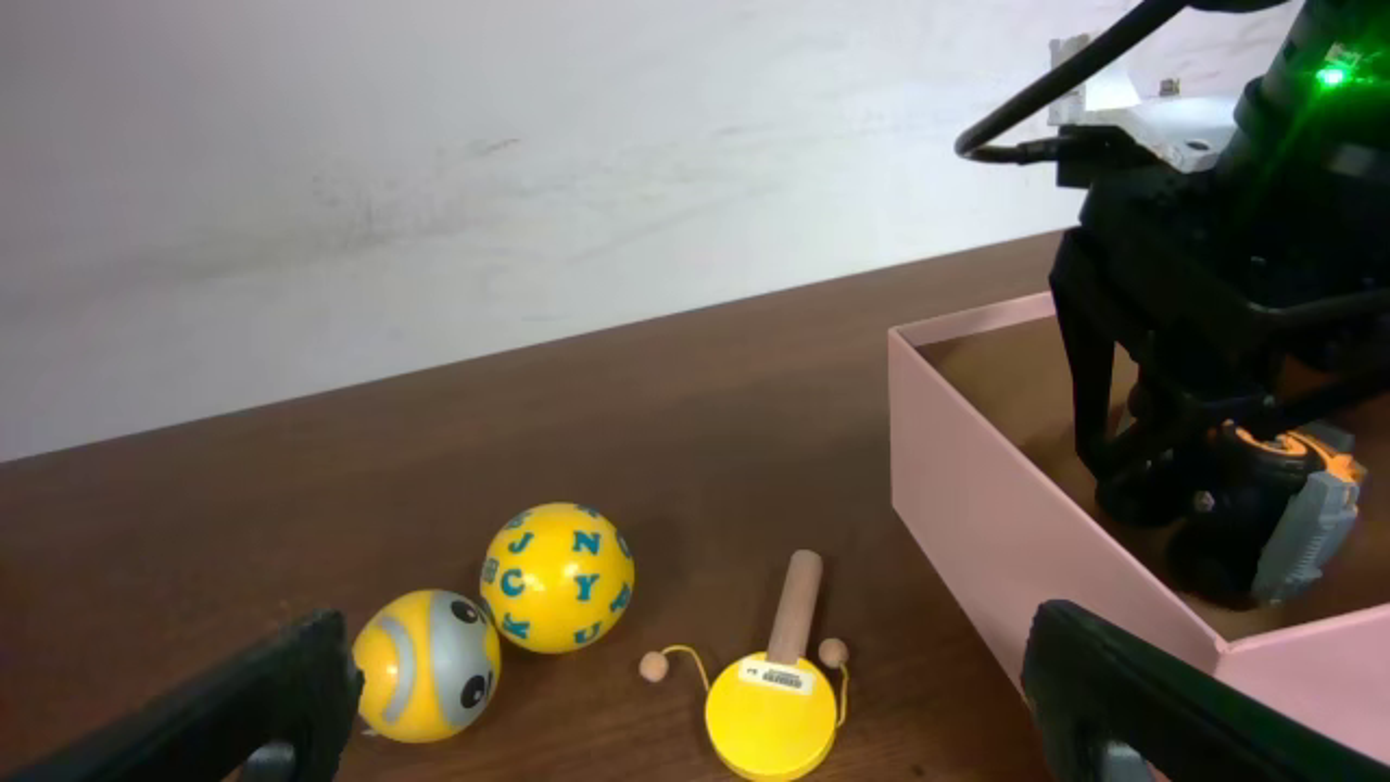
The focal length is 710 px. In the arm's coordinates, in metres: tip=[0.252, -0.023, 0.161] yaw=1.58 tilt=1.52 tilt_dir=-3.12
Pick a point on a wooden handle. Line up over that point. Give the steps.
Wooden handle: pixel (804, 574)
Spot straight below the gripper: below the picture
Gap right in the picture ~ 0.024 m
Gap up in the picture ~ 0.167 m
Picture right, in the arm's axes = (cos(yaw), sin(yaw)) = (cos(1.58), sin(1.58)) = (-0.009, 1.000)
Picture up, in the arm's axes = (-sin(yaw), cos(yaw)) = (-1.000, -0.009)
Move = gap right * picture right + gap up * picture up = 0.024 * (-0.009, 1.000) + 0.167 * (-1.000, -0.009) = (-0.167, 0.022) m
Goal = tip + move = (0.252, -0.023) + (-0.167, 0.022) = (0.085, -0.001) m
Distance to move = sqrt((-0.167)**2 + 0.022**2) = 0.168 m
Lined up before moving (within 0.02 m)? 0.168 >= 0.02, so no
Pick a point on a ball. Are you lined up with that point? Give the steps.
Ball: pixel (557, 565)
Spot straight below the gripper: below the picture
Gap right in the picture ~ -0.075 m
Gap up in the picture ~ 0.145 m
Picture right, in the arm's axes = (cos(yaw), sin(yaw)) = (cos(1.58), sin(1.58)) = (-0.009, 1.000)
Picture up, in the arm's axes = (-sin(yaw), cos(yaw)) = (-1.000, -0.009)
Move = gap right * picture right + gap up * picture up = -0.075 * (-0.009, 1.000) + 0.145 * (-1.000, -0.009) = (-0.144, -0.076) m
Goal = tip + move = (0.252, -0.023) + (-0.144, -0.076) = (0.108, -0.099) m
Distance to move = sqrt((-0.144)**2 + (-0.076)**2) = 0.163 m
Lined up (within 0.02 m)? 0.163 >= 0.02, so no
